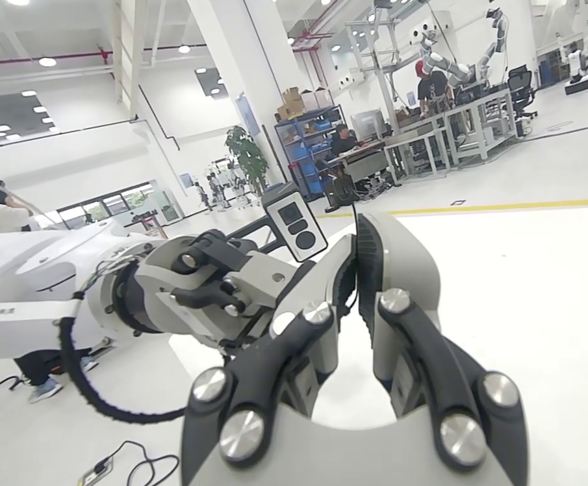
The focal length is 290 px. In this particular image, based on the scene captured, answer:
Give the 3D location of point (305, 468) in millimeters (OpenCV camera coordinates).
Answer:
(3, 44, 59)

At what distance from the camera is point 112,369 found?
2.500m

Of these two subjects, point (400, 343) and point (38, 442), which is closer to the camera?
point (400, 343)

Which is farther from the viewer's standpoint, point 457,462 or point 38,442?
point 38,442

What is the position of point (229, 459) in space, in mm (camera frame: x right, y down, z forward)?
(-11, 41, 60)

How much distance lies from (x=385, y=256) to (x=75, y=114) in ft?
27.937

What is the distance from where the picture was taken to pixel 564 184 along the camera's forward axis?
1.925m

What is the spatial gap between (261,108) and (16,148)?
15.574 ft

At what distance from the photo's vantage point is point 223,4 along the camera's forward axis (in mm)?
4467

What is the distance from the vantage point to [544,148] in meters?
2.904

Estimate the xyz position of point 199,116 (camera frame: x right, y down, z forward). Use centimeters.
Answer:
(-205.1, -292.5, 715.5)

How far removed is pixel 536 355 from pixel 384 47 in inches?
200.50

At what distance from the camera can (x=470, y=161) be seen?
3.588 m

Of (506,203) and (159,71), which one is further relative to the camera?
(159,71)

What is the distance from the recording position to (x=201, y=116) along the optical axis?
7.162 m

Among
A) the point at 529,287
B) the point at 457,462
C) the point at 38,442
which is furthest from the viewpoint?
the point at 38,442

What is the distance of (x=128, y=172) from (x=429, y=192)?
21.132ft

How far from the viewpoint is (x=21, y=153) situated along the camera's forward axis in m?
6.471

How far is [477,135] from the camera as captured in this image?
3.291 meters

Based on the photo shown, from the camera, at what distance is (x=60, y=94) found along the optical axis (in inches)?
269.66

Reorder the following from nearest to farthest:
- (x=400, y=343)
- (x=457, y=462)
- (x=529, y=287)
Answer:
(x=457, y=462), (x=400, y=343), (x=529, y=287)

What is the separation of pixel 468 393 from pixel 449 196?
321.7cm

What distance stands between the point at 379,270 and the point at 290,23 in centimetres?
823.3
